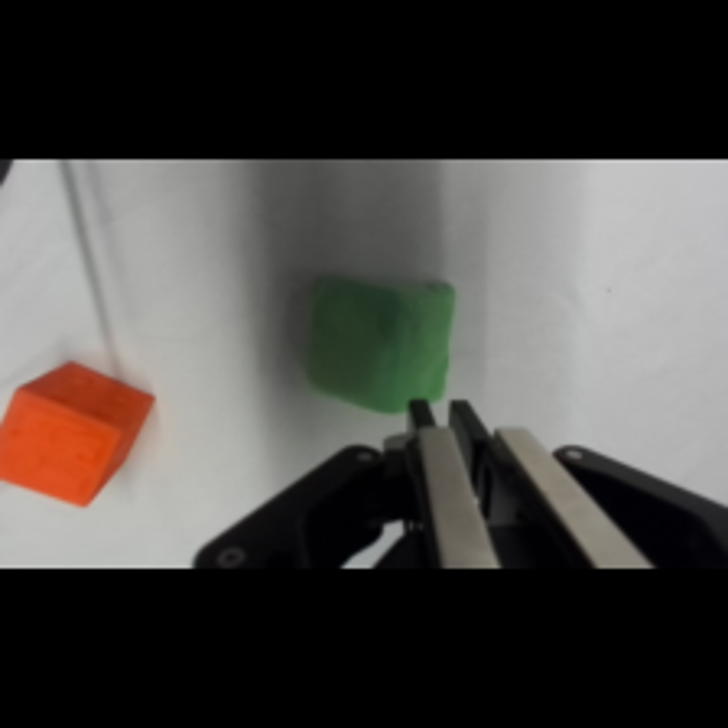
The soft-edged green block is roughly 3 inches across.
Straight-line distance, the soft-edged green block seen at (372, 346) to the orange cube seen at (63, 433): 7 inches.
